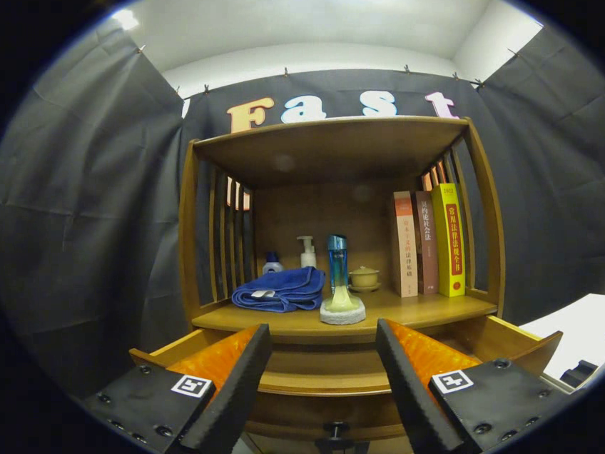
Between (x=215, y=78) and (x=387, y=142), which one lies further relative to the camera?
(x=215, y=78)

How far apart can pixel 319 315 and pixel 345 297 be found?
80mm

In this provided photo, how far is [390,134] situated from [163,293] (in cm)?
112.5

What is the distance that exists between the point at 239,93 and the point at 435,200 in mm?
1468

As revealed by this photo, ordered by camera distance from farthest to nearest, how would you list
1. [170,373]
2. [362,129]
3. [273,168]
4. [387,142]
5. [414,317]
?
[273,168]
[387,142]
[362,129]
[414,317]
[170,373]

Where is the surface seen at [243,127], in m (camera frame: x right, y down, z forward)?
(-0.352, -0.666, 1.225)

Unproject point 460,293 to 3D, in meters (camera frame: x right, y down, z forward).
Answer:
(0.333, 0.161, 0.394)

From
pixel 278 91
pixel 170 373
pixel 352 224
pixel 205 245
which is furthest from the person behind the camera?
pixel 278 91

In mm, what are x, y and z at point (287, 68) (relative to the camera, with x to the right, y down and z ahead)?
(-134, -1325, 1319)

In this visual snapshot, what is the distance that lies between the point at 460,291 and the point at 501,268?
0.478ft

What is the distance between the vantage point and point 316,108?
116.4cm

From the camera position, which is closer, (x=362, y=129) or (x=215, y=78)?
(x=362, y=129)

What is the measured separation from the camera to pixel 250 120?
4.019ft

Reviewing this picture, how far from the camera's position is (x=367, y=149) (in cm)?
49.0

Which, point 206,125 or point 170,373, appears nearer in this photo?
point 170,373

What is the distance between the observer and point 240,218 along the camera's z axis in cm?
65.2

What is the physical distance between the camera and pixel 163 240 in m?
0.998

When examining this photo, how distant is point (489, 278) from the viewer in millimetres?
304

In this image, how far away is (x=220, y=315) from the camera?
42.0 centimetres

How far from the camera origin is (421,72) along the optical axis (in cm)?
110.9

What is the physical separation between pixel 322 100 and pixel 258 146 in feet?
3.218

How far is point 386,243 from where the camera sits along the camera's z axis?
2.210 ft

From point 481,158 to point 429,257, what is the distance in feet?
0.919
